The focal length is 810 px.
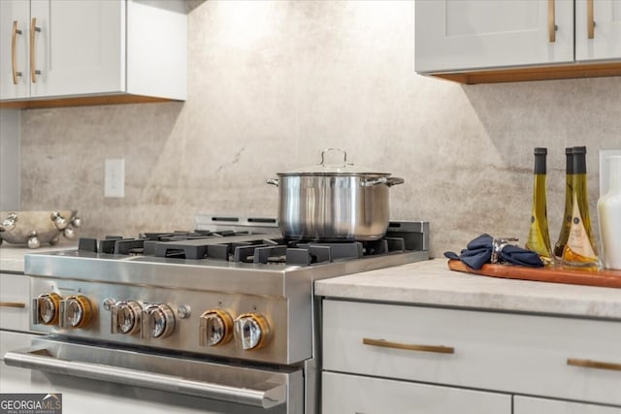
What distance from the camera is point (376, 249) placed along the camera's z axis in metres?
2.20

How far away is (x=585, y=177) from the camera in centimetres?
191

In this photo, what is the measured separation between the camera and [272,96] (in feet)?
8.68

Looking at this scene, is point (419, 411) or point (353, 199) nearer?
point (419, 411)

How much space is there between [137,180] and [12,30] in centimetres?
67

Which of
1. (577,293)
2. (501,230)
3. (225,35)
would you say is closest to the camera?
(577,293)

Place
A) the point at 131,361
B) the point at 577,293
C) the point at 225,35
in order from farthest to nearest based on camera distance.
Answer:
the point at 225,35 → the point at 131,361 → the point at 577,293

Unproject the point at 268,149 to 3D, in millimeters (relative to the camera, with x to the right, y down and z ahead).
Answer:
(-139, -189, 2658)

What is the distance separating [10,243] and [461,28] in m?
1.69

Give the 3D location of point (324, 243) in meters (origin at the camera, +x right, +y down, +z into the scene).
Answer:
(0.04, 0.09, 2.07)

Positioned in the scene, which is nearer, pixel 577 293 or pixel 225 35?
pixel 577 293

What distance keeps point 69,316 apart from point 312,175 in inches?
27.5

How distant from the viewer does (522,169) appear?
2.25m

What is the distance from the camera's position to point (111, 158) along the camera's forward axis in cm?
299

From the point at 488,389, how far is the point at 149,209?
1.64 meters

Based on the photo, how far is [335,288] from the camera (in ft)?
5.75

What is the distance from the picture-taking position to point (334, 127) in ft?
8.33

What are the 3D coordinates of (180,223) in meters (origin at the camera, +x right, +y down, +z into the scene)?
(-0.46, 0.06, 2.84)

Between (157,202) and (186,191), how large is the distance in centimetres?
14

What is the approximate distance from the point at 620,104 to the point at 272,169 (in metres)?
1.09

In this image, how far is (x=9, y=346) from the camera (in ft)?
7.70

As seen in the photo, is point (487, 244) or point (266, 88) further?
point (266, 88)

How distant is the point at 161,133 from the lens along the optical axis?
288 cm
